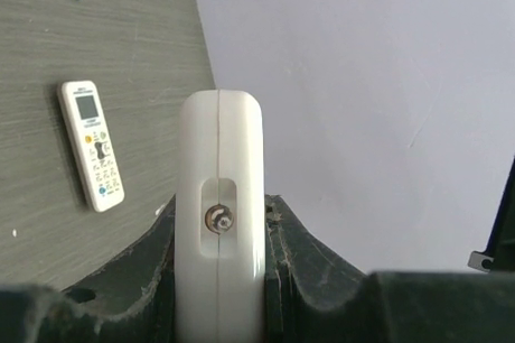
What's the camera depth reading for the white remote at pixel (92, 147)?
480 mm
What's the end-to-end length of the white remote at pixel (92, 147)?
129 mm
